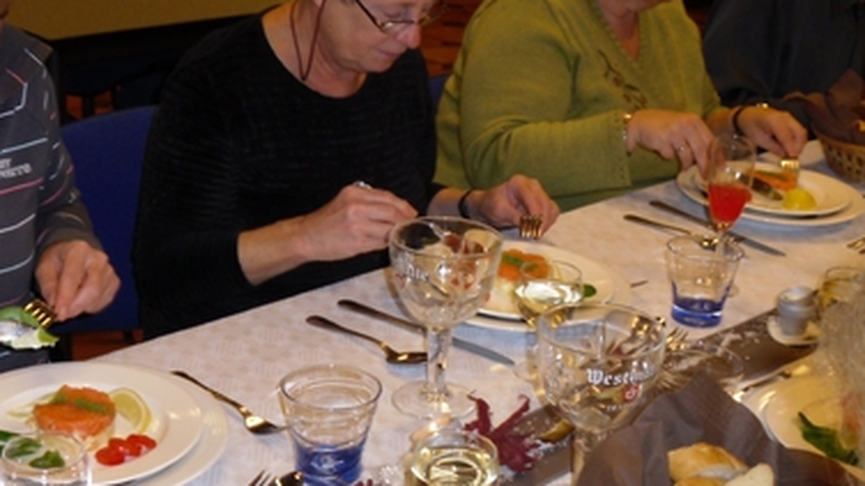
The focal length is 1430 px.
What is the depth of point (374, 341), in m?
1.470
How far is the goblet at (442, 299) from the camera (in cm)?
140.3
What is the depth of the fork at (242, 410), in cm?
140.1
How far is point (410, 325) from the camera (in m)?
1.499
